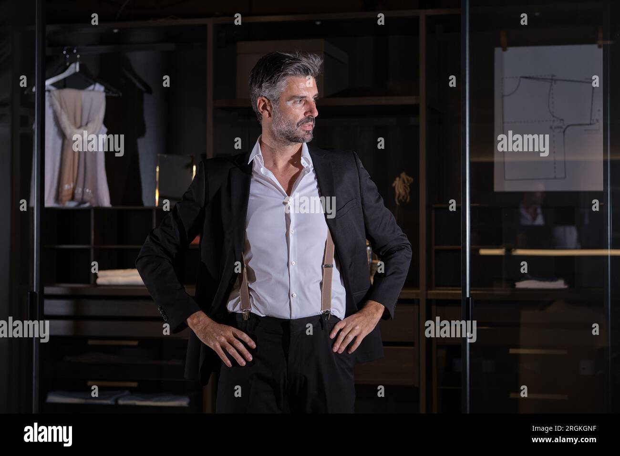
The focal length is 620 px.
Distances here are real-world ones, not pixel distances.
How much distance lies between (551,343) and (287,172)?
1804 millimetres

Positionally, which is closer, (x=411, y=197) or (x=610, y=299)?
(x=610, y=299)

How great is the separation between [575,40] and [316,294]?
2139 millimetres

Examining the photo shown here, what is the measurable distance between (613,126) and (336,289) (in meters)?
1.59

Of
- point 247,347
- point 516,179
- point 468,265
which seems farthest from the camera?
point 516,179

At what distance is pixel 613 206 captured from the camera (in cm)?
284

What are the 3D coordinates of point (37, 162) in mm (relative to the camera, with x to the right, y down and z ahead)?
(-1251, -299, 2863)

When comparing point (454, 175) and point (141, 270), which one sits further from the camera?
point (454, 175)

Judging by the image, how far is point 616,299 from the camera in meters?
2.84

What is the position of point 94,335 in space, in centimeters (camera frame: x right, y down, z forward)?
(-125, 63, 362)

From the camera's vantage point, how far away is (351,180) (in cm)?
225

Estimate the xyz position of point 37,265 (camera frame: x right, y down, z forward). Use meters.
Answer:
(-1.25, 0.17, 2.85)

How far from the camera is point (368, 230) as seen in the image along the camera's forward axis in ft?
7.45

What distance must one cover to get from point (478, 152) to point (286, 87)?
154cm

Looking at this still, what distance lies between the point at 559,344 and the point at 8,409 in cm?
275

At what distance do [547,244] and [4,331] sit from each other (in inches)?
110

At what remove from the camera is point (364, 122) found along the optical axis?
368 cm

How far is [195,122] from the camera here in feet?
12.9

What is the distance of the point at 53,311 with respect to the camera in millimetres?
3652

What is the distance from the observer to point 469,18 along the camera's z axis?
3.21m

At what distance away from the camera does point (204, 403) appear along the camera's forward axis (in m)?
3.52

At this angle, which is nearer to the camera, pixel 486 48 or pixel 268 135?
pixel 268 135

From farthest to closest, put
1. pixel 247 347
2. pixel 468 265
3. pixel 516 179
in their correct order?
pixel 516 179
pixel 468 265
pixel 247 347
